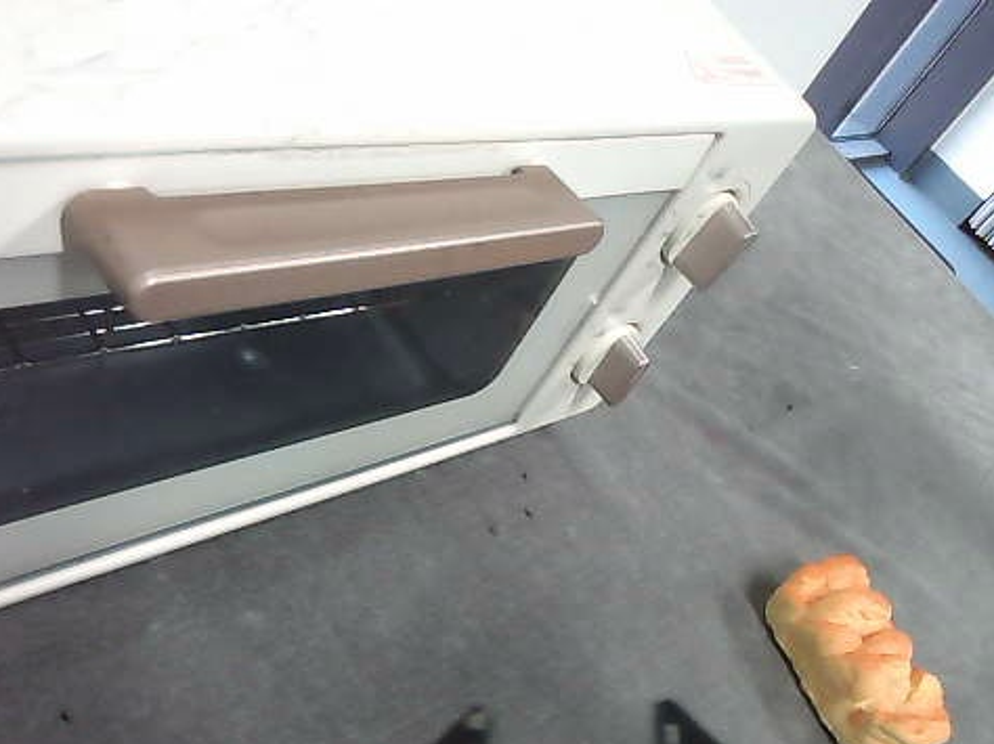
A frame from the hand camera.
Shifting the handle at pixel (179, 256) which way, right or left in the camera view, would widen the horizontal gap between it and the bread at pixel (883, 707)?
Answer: left
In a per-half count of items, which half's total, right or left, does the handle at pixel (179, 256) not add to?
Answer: right
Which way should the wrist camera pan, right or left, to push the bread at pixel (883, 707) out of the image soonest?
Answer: left
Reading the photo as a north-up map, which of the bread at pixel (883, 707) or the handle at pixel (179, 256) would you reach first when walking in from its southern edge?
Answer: the bread
